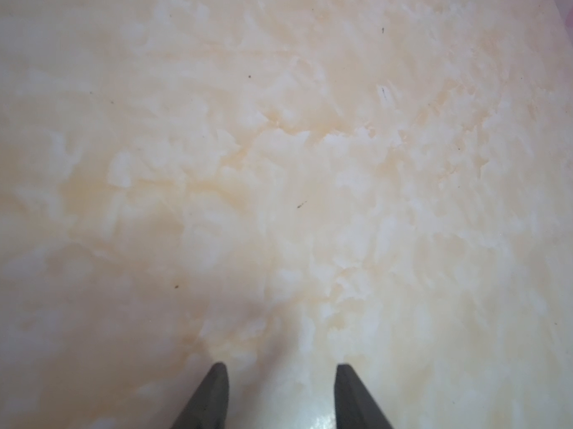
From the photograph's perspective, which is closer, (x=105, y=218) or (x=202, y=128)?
(x=105, y=218)

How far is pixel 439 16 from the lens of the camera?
0.760 ft

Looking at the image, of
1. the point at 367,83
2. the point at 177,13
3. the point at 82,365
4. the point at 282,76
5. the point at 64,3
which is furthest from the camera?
the point at 367,83

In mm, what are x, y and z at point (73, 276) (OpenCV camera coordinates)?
(-65, 18, 83)

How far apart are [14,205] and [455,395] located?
0.678ft

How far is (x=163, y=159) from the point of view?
10.5 cm

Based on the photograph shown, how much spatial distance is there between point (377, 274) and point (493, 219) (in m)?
0.125

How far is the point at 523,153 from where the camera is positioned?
0.814ft

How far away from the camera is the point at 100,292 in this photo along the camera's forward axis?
0.085 metres

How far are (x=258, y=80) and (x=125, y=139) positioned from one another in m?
0.066

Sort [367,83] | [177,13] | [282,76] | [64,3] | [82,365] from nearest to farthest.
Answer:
[82,365] → [64,3] → [177,13] → [282,76] → [367,83]

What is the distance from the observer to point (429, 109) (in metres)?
0.199

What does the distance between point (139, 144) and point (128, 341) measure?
6.4 centimetres

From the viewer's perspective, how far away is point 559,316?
0.715 feet

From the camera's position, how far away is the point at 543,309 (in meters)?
0.210

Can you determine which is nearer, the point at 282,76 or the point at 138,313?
the point at 138,313

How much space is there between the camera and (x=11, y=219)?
8.0 cm

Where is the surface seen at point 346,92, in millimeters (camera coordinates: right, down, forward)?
(34, -65, 162)

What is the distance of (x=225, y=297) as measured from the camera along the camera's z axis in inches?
4.08

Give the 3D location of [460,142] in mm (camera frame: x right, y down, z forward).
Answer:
(126, -49, 209)

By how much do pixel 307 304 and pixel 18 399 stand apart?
94 mm

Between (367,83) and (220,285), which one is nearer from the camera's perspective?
(220,285)

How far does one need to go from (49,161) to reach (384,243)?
145 mm
